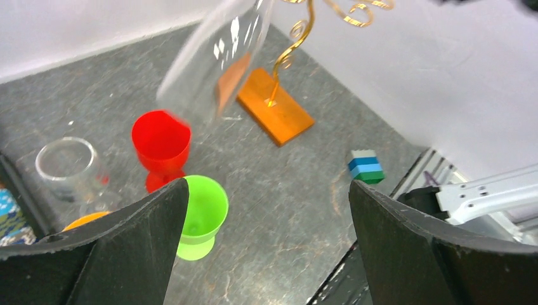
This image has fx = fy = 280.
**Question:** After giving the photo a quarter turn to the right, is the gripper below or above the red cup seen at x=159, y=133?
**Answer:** below

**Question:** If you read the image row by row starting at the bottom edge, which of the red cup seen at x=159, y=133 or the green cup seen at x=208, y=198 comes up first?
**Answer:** the green cup

